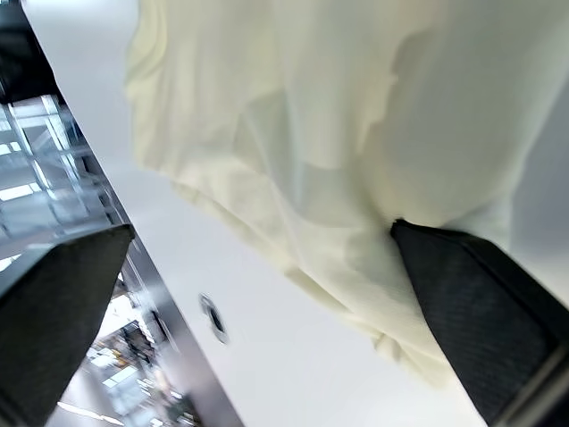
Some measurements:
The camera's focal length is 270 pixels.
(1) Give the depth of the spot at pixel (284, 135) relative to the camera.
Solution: About 10.2 cm.
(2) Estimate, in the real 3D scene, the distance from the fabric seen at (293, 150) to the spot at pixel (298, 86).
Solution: About 2.2 cm.
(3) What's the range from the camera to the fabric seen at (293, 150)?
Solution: About 10.1 cm.
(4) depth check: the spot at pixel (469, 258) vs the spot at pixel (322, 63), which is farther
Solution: The spot at pixel (322, 63).
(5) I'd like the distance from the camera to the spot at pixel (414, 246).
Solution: About 7.8 cm.
